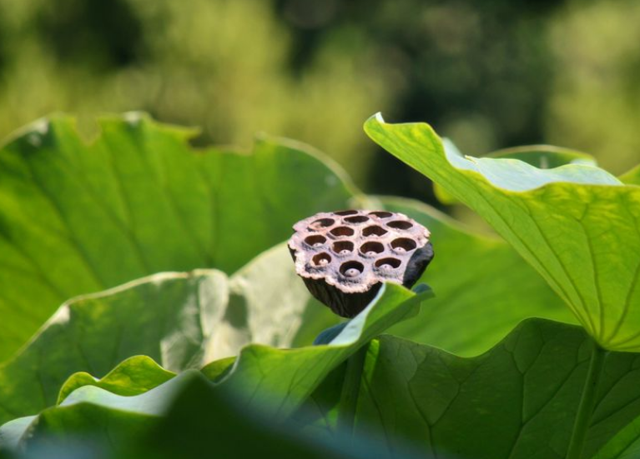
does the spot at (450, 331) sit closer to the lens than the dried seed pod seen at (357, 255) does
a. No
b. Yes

a. No

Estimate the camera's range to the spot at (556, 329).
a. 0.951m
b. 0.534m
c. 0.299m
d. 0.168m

a. 0.951m

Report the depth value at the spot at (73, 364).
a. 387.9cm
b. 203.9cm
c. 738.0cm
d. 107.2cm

d. 107.2cm

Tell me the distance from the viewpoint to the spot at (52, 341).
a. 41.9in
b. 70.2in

a. 41.9in

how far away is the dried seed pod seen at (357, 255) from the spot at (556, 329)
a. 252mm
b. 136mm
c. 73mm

b. 136mm

